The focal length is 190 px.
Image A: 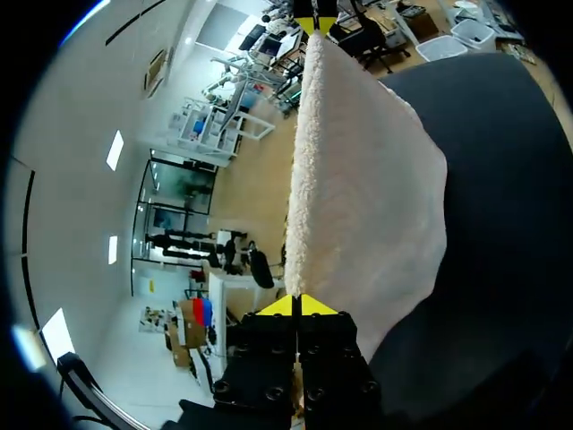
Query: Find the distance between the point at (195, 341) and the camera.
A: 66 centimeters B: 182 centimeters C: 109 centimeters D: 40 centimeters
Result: B: 182 centimeters
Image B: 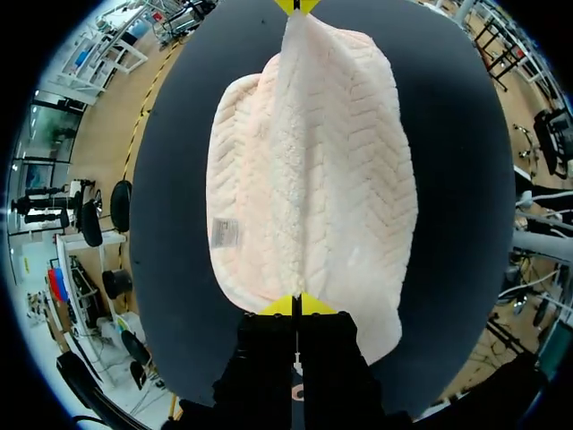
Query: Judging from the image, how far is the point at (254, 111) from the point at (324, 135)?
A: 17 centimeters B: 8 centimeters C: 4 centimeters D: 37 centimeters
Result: B: 8 centimeters
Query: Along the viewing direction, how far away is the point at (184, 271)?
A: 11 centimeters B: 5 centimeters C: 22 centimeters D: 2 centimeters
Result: C: 22 centimeters
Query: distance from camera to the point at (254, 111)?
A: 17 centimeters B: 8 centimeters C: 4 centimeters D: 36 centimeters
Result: A: 17 centimeters
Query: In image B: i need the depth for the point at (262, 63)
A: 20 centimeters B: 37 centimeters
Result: A: 20 centimeters
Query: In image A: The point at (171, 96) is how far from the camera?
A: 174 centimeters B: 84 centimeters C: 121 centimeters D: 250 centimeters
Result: D: 250 centimeters
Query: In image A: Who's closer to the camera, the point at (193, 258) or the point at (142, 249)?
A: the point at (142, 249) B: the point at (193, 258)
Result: B: the point at (193, 258)
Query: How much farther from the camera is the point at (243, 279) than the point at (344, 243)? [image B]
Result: 3 centimeters
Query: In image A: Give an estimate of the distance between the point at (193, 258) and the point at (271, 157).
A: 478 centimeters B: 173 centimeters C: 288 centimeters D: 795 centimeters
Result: B: 173 centimeters
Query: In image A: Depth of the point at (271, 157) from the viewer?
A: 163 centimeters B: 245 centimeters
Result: B: 245 centimeters
